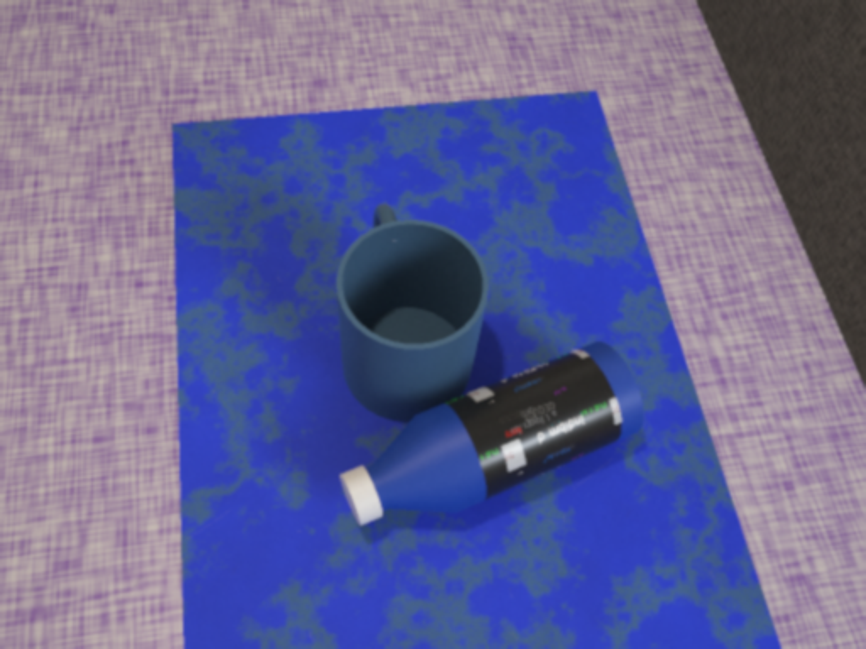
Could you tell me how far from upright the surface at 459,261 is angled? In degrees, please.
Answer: approx. 0 degrees
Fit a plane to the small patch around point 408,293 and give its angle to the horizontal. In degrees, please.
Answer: approx. 90 degrees
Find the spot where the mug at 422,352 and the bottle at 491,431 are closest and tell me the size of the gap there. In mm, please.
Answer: approx. 7mm
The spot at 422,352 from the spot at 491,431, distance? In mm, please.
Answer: approx. 61mm
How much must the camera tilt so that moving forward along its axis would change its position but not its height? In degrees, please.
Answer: approx. 61 degrees
